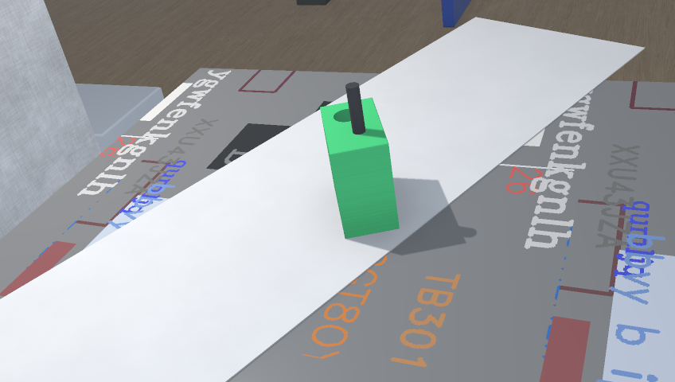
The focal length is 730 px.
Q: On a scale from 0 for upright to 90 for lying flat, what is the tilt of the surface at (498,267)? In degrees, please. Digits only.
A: 90
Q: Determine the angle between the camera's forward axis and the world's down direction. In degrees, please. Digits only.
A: 57
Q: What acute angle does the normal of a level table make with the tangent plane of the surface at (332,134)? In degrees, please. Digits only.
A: 90
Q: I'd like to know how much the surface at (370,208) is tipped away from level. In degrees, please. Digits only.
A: 90
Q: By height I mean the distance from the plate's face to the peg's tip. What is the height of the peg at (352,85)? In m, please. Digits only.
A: 0.037
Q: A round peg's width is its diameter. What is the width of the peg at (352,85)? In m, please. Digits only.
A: 0.010
